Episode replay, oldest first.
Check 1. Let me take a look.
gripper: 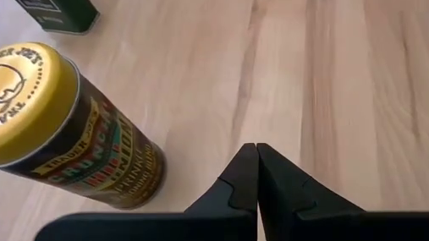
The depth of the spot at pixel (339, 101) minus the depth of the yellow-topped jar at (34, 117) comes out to 93 mm.
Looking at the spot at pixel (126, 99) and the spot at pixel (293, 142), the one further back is the spot at pixel (126, 99).
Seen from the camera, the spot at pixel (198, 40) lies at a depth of 237 mm.
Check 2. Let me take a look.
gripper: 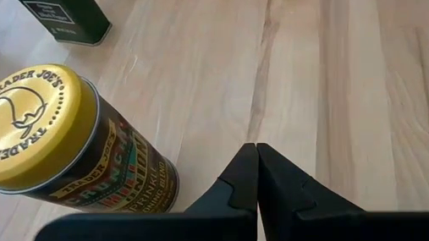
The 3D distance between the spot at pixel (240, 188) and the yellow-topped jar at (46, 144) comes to 66 mm.
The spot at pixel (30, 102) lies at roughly 101 mm from the camera.
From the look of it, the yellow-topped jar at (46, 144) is 91 mm from the camera.
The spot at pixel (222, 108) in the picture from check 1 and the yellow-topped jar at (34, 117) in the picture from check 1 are 128 mm apart.
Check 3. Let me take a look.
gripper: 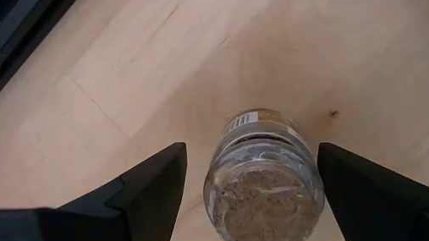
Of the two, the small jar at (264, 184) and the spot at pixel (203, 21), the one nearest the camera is the small jar at (264, 184).
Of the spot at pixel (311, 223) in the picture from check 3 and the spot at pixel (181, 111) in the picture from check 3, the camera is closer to the spot at pixel (311, 223) in the picture from check 3.
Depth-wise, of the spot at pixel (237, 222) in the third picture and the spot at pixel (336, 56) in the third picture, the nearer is the spot at pixel (237, 222) in the third picture.
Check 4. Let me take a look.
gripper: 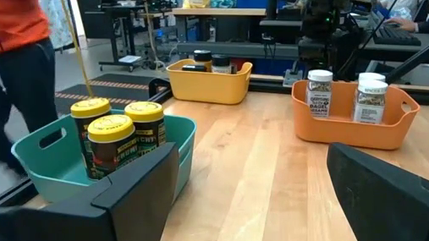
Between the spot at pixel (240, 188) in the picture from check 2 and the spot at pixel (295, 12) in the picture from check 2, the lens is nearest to the spot at pixel (240, 188) in the picture from check 2.
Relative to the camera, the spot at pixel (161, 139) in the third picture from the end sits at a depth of 207 mm.
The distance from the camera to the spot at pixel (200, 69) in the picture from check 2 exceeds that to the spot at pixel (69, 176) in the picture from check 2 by 127 mm.
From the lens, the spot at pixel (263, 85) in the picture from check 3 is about 123 mm away.
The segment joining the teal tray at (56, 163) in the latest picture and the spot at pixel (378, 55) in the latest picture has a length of 1192 mm.
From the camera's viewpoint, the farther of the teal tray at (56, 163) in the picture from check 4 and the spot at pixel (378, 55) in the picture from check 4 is the spot at pixel (378, 55) in the picture from check 4.
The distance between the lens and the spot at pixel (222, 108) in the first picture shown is 203 mm.
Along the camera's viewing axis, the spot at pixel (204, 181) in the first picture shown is 181 mm out.
